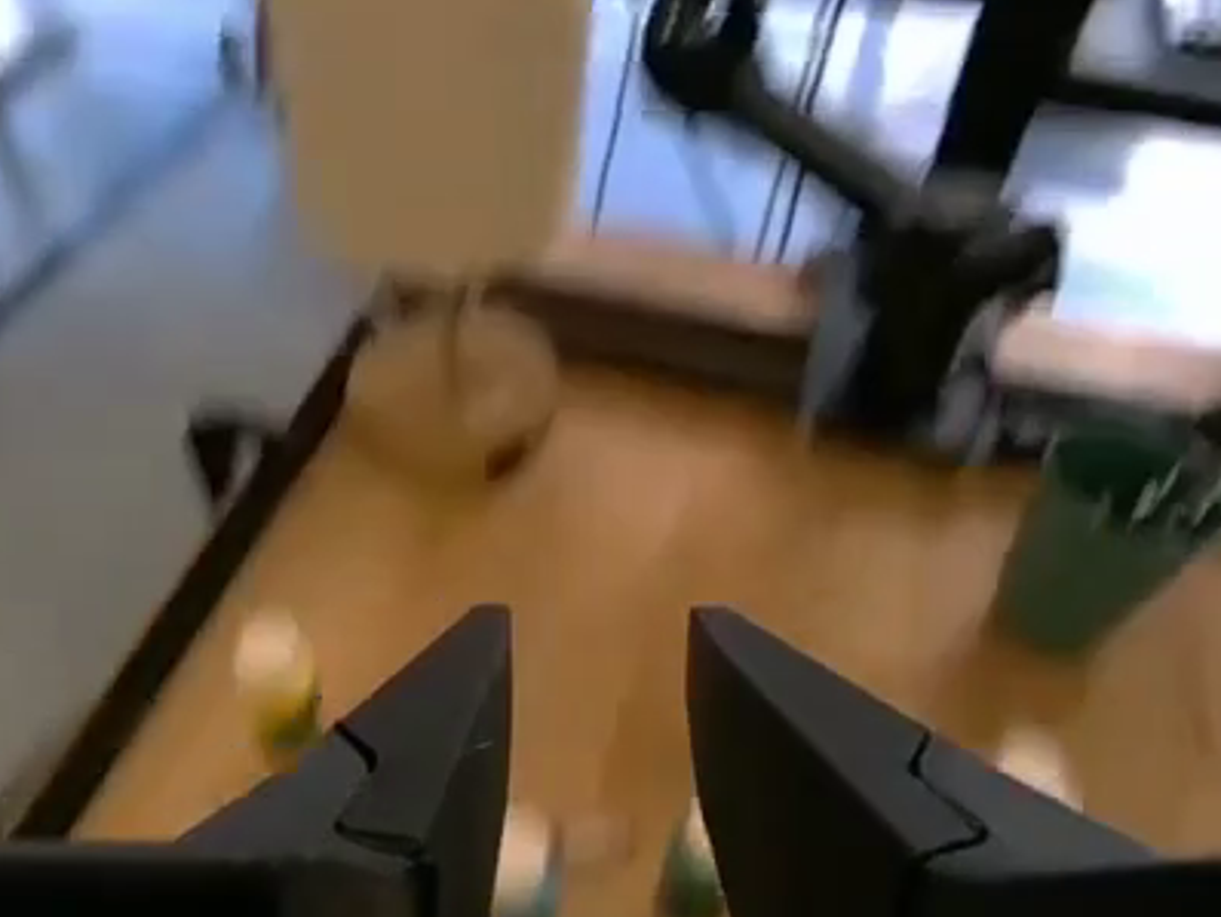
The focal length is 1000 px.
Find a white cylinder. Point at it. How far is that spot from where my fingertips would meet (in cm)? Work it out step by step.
Where the fingertips would meet: pixel (595, 649), depth ~ 11.0 cm
White cylinder: pixel (427, 4), depth ~ 40.7 cm
Forward = object depth - fingertip depth = 40.7 - 11.0 = 29.7 cm
Right of the fingertips ~ -4.1 cm
Down from the fingertips ~ -21.3 cm
Straight-line distance = sqrt(forward**2 + right**2 + down**2) = sqrt(29.7**2 + (-4.1)**2 + (-21.3)**2) = 36.8 cm
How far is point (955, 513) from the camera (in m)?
0.623
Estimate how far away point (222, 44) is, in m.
2.887
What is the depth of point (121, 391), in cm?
193.9
